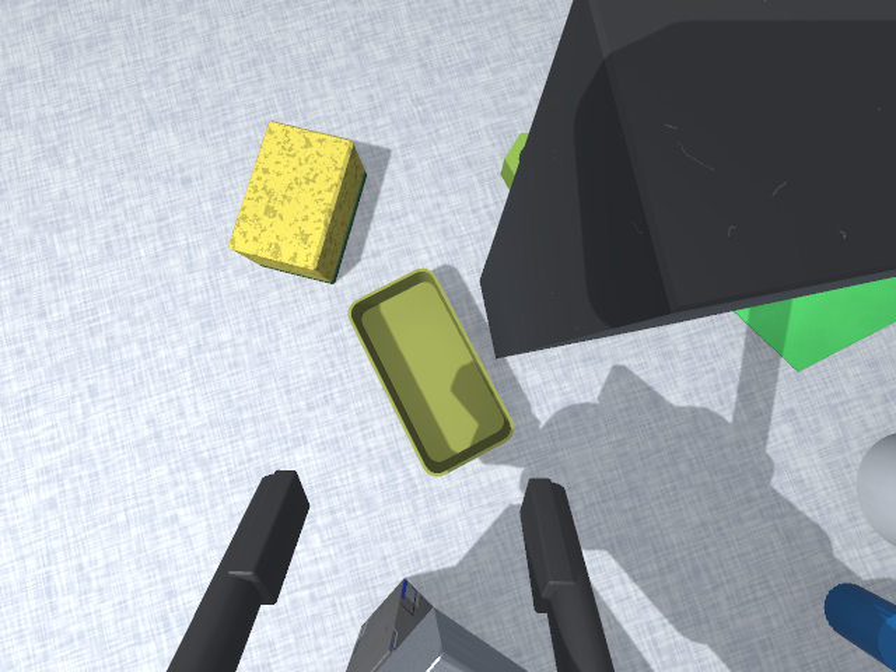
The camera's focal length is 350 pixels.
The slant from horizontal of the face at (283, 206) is 0 deg.
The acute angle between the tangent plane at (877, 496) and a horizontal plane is 89 deg.
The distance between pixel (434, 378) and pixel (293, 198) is 148 mm.
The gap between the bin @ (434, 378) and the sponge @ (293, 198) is 29 mm.
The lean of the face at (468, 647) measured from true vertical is 0 deg.
